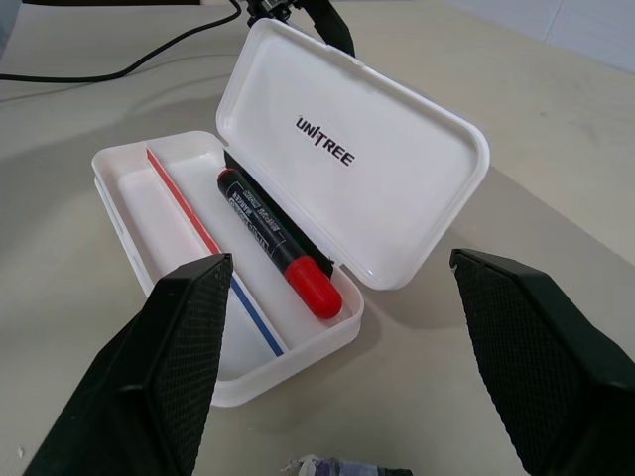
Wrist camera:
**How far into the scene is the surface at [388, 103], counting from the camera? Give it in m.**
0.171

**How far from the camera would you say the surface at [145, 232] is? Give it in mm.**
206

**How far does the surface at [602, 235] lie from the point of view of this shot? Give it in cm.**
24.3

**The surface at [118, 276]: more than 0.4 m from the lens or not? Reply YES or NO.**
NO.

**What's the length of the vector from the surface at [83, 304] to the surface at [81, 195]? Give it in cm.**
8.3

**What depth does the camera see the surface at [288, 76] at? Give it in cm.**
21.0

